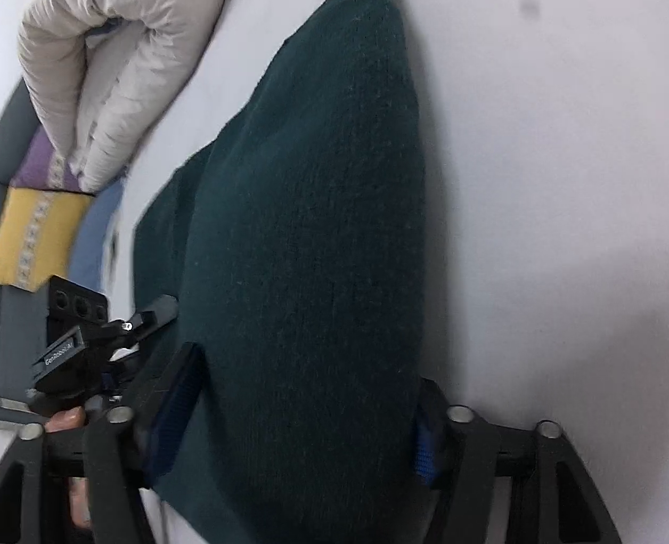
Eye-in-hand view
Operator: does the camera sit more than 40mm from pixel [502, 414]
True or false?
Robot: True
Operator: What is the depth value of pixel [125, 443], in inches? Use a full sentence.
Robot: Pixel [125, 443] has a depth from the camera of 2.5in.
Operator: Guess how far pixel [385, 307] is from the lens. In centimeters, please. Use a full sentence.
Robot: Relative to the camera, pixel [385, 307] sits at a depth of 10.1cm.
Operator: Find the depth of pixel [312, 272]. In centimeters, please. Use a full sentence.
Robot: The z-distance from the camera to pixel [312, 272] is 10.6cm.
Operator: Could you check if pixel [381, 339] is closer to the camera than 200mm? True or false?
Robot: True
